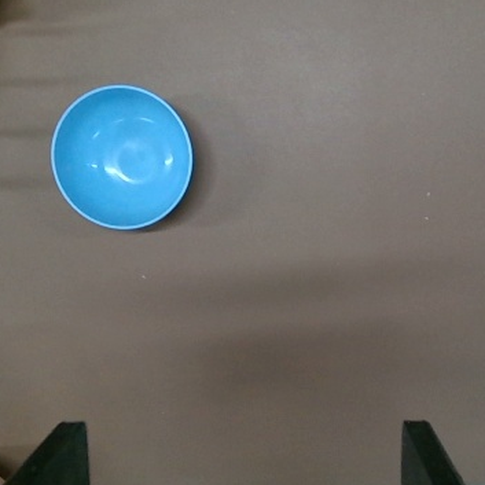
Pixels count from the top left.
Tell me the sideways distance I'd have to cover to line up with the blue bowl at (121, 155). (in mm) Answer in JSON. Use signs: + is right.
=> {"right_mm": -151}
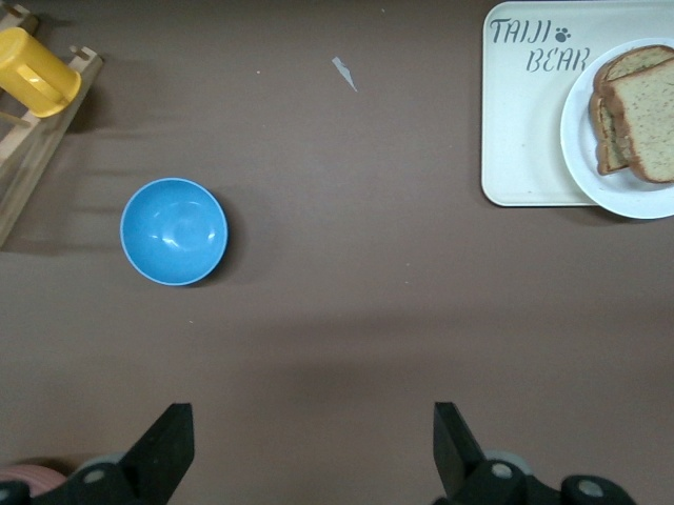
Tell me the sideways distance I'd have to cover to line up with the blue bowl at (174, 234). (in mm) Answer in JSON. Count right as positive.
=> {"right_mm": -213}
